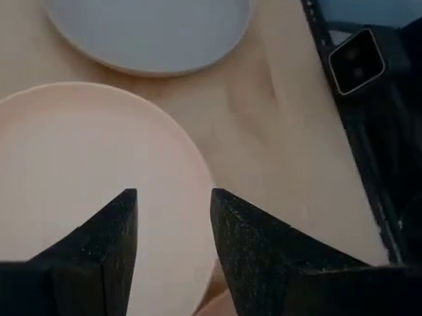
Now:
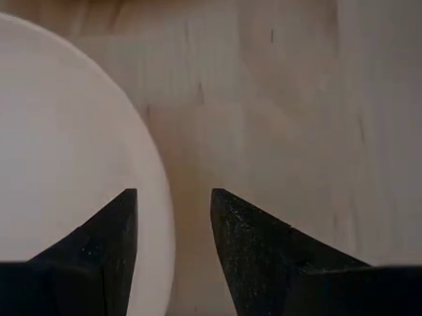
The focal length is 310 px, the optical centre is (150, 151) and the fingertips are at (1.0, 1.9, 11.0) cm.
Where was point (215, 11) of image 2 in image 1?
[213, 90]
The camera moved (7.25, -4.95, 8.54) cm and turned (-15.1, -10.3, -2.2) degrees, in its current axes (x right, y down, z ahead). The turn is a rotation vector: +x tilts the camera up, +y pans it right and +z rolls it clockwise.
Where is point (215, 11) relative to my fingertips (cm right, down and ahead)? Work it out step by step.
Match in image 1: (213, 90)
Lens distortion: small
With the camera's turn undone = (213, 90) rotated by (15.1, 10.3, 2.2) degrees = (288, -5)
Shift in x = 288 − 215 = 73 px
Pixels from centre = 288 − 150 = 138 px
Depth = (focal length × move right − pixels from centre × move ahead) / shift = (310 × 7.25 − 138 × 8.54) / 73 = (2247.5 − 1178.52) / 73 = 1068.98 / 73 = 14.6 cm
Right of the camera = (x − centre x) × depth / focal length = (215 − 150) × 14.6 / 310 = 3.1 cm
Down from the camera = (y − centre y) × depth / focal length = (11 − 151) × 14.6 / 310 = -6.6 cm
Offset = (right, down, depth) − fingertips = (3.1, -6.6, 14.6) − (1.0, 1.9, 11.0) = (2.1, -8.5, 3.6) cm
Between the fingers? no
